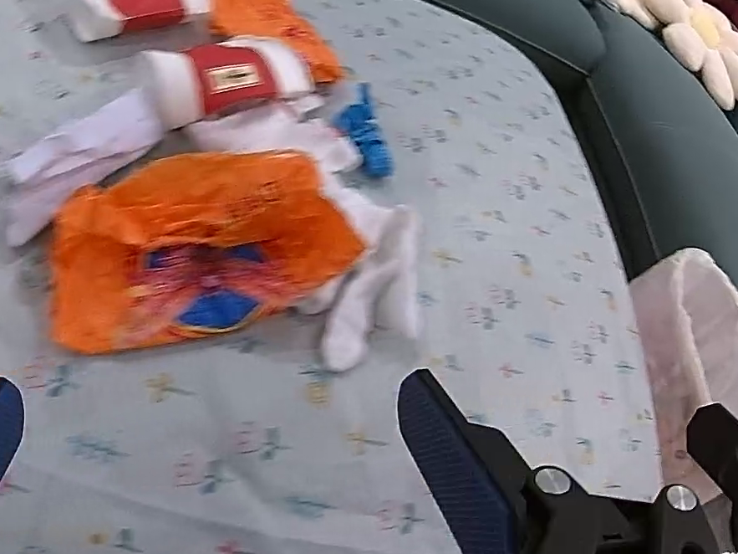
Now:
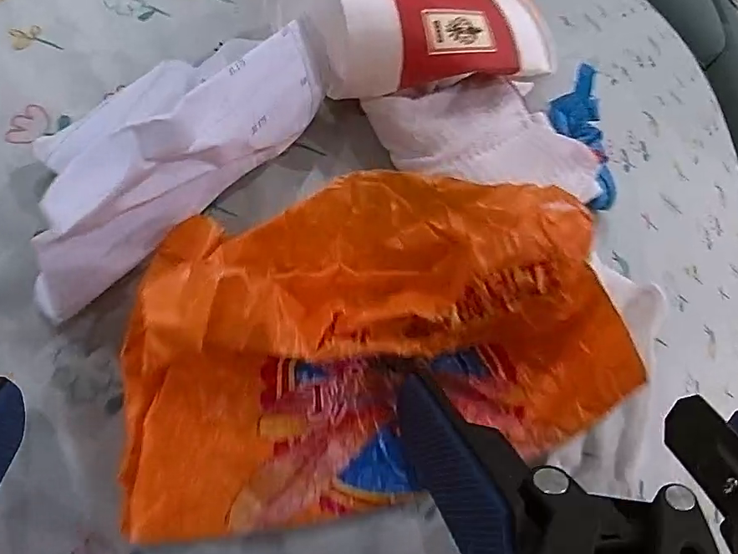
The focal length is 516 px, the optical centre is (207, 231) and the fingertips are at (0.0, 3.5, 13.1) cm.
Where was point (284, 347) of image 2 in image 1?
[130, 239]
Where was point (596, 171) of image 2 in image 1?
[354, 146]
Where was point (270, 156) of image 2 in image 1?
[132, 158]
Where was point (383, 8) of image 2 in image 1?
[185, 72]
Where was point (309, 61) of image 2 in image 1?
[149, 108]
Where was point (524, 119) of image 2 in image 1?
[286, 121]
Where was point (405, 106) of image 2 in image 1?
[211, 125]
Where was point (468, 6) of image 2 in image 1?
[242, 61]
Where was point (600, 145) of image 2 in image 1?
[377, 134]
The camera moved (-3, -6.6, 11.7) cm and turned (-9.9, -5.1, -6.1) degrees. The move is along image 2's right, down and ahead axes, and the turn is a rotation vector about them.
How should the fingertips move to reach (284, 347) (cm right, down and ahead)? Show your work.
In image 1: (130, 239)
Lens distortion: small
Without the rotation = (130, 239) rotated by (9.9, 5.1, 6.1) degrees = (180, 144)
Disparity in y = 144 - 347 = -203 px
Pixels from centre = 144 - 231 = -87 px
Depth = (focal length * move down - pixels from centre * move ahead) / disparity = (516 * (-6.6) - (-87) * 11.7) / (-203) = (-3405.6 - (-1017.9)) / (-203) = -2387.7 / (-203) = 11.8 cm
Right of the camera = (x - centre x) * depth / focal length = (284 - 207) * 11.8 / 516 = 1.8 cm
Down from the camera = (y - centre y) * depth / focal length = (347 - 231) * 11.8 / 516 = 2.7 cm
From the fingertips = (right, down, depth) - fingertips = (1.8, 2.7, 11.8) - (0.0, 3.5, 13.1) = (1.8, -0.8, -1.3) cm
If I closed now, would that point be between the fingertips? maybe
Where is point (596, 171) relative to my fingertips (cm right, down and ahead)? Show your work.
In image 1: (354, 146)
Lens distortion: too large to triangulate
Estimated depth ~ 14.0 cm
Right of the camera ~ 13.5 cm
Down from the camera ~ -2.1 cm
From the fingertips = (right, down, depth) - fingertips = (13.5, -2.1, 14.0) - (0.0, 3.5, 13.1) = (13.5, -5.6, 0.9) cm
If I closed now, would that point be between the fingertips? no
